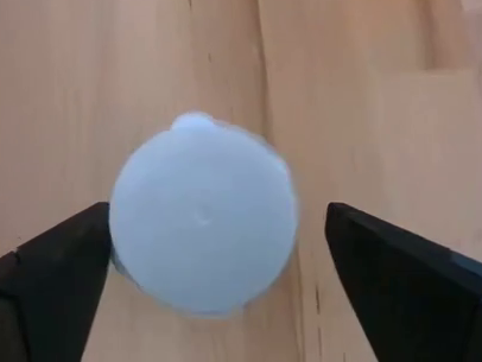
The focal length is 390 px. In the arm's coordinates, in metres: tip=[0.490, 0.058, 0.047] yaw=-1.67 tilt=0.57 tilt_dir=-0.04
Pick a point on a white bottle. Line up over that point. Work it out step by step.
White bottle: at (203, 214)
Spot straight below the gripper: (225, 214)
Offset right in the picture ≈ -0.006 m
Offset up in the picture ≈ -0.001 m
Picture right, in the arm's axes = (cos(yaw), sin(yaw)) = (cos(-1.67), sin(-1.67)) = (-0.099, -0.995)
Picture up, in the arm's axes = (-sin(yaw), cos(yaw)) = (0.995, -0.099)
Move = offset right · picture right + offset up · picture up = -0.006 · (-0.099, -0.995) + (-0.001) · (0.995, -0.099) = (0.000, 0.006) m
New position = tip + move = (0.490, 0.058) + (0.000, 0.006) = (0.490, 0.064) m
Length of the move = √(0.000² + 0.006²) = 0.006 m
Lined up to begin with (within 0.02 m)? 0.006 < 0.02, so yes
